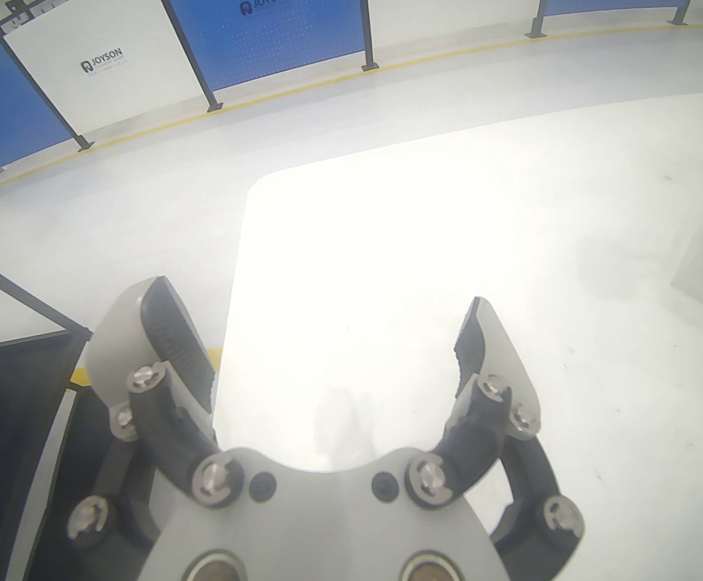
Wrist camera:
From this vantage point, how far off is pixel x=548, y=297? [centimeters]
about 26.7 centimeters
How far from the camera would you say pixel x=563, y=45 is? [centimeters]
about 221.4 centimeters
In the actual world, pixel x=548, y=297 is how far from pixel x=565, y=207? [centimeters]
about 12.7 centimeters
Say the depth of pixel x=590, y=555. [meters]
about 0.164 meters
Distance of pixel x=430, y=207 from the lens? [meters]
about 0.353 meters
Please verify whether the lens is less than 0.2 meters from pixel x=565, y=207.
no
